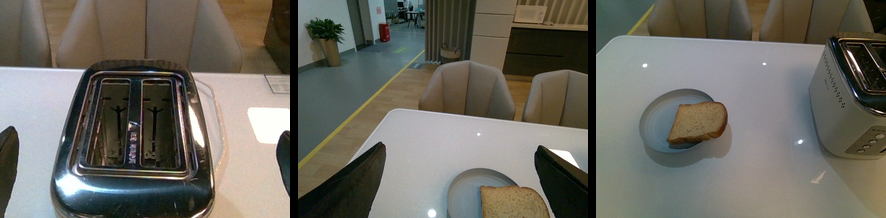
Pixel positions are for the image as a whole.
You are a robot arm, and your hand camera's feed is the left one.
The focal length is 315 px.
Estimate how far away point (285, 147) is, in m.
0.096
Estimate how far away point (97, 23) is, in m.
0.894
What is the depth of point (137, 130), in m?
0.336
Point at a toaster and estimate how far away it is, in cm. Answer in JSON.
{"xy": [132, 191], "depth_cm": 27.5}
